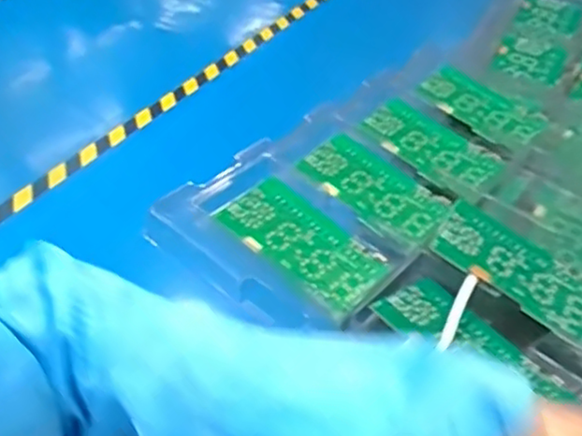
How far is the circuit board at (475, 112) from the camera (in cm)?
68.9
